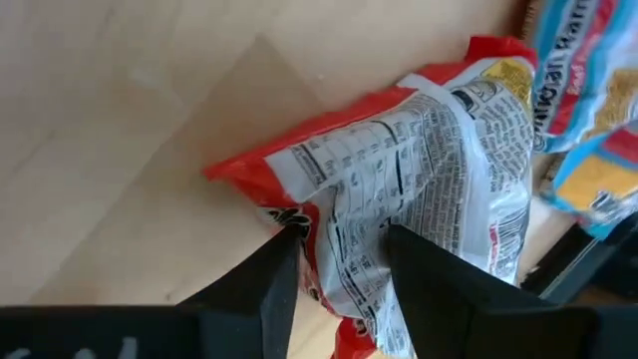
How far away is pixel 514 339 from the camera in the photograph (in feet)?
0.161

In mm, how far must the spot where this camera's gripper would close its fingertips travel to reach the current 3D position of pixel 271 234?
29

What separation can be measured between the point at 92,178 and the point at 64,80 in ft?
0.077

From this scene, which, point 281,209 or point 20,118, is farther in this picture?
point 281,209

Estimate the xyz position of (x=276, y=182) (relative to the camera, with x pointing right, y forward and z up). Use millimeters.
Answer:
(-11, 92, -1)

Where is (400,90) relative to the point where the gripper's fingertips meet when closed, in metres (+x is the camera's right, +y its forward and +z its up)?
(0.018, 0.003, 0.050)

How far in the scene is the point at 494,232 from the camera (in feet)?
0.396

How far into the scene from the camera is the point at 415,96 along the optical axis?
11.1 centimetres

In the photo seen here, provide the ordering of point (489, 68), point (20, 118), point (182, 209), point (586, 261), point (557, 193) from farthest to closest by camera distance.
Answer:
point (586, 261)
point (557, 193)
point (489, 68)
point (182, 209)
point (20, 118)

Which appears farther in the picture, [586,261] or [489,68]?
[586,261]

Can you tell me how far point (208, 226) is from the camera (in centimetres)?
10.3

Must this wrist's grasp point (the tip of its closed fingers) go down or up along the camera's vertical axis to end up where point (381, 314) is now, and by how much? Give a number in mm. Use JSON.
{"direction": "down", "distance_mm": 25}

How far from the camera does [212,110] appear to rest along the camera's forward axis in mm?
87

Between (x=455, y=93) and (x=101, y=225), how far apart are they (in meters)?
0.118

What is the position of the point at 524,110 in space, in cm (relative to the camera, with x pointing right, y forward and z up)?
(7.7, 11.8, 2.6)

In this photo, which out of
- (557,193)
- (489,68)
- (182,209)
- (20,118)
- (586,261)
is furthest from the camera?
(586,261)

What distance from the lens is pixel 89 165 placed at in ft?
0.253

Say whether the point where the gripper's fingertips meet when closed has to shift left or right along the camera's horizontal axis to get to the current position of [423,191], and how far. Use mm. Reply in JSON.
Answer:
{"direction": "right", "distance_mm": 25}

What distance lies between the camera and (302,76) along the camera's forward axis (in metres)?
0.096

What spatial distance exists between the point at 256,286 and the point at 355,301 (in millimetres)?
50

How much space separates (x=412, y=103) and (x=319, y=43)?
37 mm

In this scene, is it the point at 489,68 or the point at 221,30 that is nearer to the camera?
the point at 221,30

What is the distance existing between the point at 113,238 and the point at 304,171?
5.6cm

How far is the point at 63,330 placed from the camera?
3.5 cm

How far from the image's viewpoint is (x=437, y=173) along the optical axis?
106mm

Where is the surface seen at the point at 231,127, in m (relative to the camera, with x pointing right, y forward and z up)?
(-0.024, 0.092, 0.015)

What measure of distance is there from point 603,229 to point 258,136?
27.5cm
